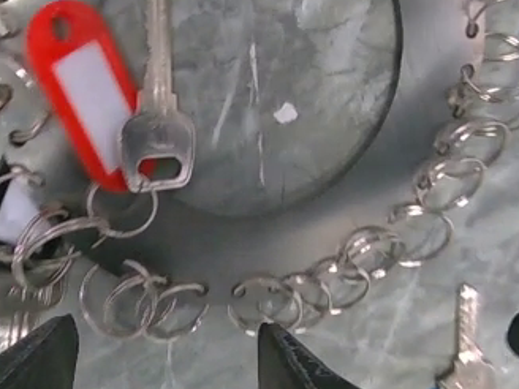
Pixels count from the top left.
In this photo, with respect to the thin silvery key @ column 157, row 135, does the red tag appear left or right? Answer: left
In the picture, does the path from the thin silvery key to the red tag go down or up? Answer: up
